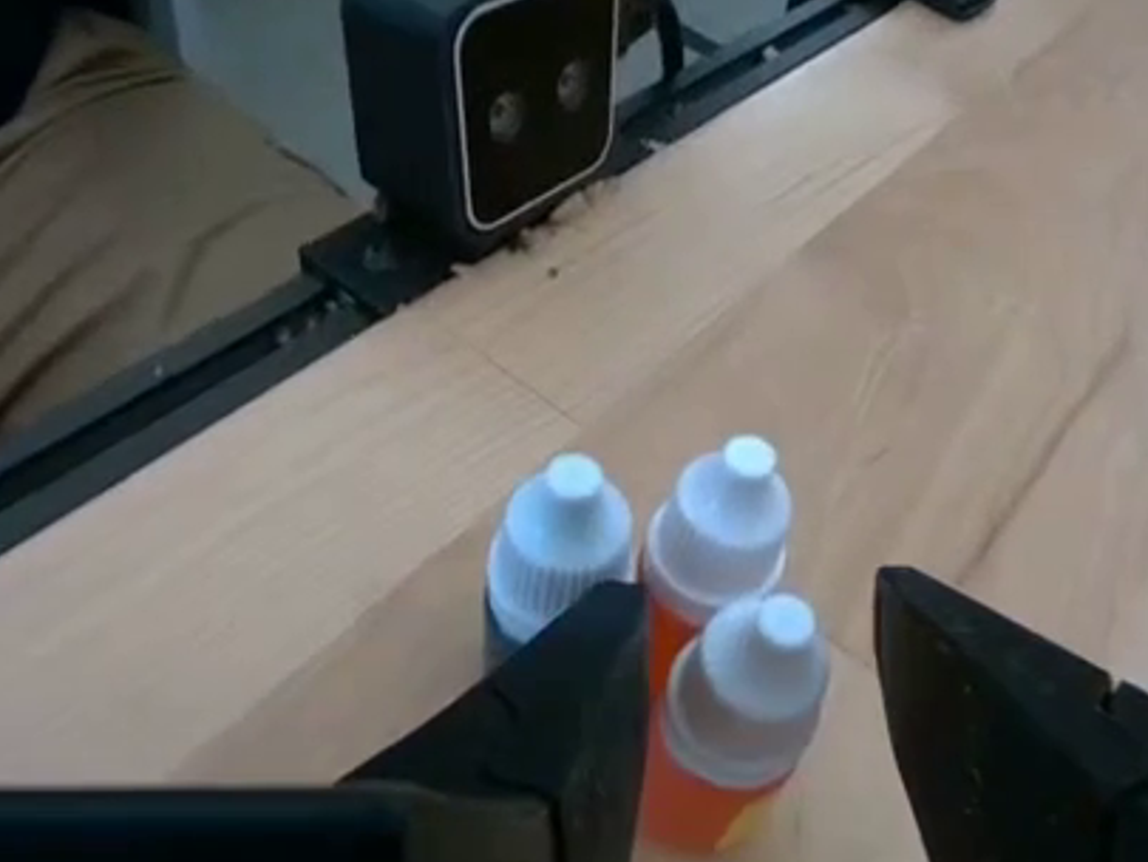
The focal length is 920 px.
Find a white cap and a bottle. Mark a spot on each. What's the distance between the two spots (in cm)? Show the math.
White cap: pixel (718, 528), depth ~ 10.4 cm
Bottle: pixel (738, 713), depth ~ 9.4 cm
Offset across the image ~ 1.8 cm
Depth offset = 10.4 - 9.4 = 1.0 cm
Total distance = sqrt(offset across the image**2 + depth offset**2) = sqrt(1.8**2 + 1.0**2) = 2.1 cm
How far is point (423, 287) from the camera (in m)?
0.177
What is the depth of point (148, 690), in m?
0.122
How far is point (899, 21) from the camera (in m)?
0.287
